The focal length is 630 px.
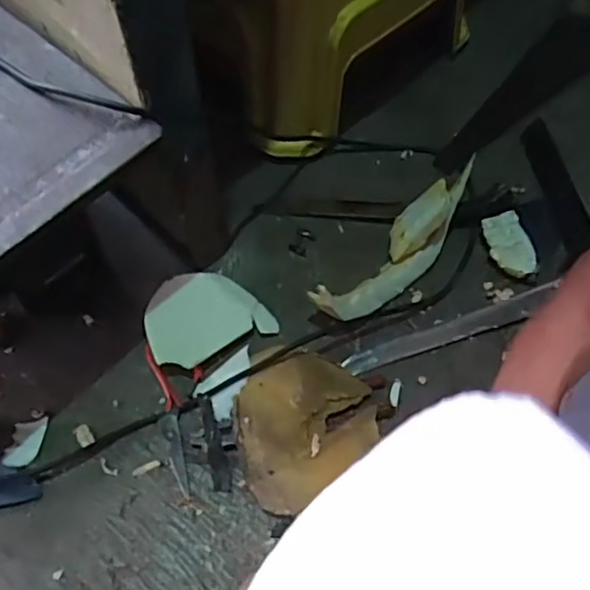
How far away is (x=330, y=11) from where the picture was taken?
62.5 centimetres

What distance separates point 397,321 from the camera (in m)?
0.670

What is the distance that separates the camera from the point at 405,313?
2.194ft

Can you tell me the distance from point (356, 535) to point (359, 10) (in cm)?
58.2

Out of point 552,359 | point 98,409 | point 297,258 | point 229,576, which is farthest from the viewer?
point 297,258

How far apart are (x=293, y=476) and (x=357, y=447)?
6.7cm

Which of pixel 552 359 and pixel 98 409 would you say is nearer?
pixel 552 359

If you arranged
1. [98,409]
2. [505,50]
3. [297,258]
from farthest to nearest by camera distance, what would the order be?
[505,50], [297,258], [98,409]

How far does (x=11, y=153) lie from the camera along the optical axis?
0.458 meters

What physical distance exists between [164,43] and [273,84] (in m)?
0.287

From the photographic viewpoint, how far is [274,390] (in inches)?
23.75

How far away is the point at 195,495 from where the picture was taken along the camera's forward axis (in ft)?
1.905

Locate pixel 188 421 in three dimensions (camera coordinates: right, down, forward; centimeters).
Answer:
(-10.5, 12.4, 61.3)

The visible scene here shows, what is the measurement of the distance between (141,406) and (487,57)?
0.692m

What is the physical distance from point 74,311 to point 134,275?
0.080 metres

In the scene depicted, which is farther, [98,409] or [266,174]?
[266,174]

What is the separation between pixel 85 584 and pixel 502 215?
56.5 centimetres

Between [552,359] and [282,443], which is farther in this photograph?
[282,443]

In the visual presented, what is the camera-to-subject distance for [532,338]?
16.39 inches

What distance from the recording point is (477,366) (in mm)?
654

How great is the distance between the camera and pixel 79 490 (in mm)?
577

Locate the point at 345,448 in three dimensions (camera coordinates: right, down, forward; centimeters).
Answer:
(4.7, 14.4, 58.8)

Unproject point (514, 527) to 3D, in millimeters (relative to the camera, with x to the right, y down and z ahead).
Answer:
(63, 67, 181)
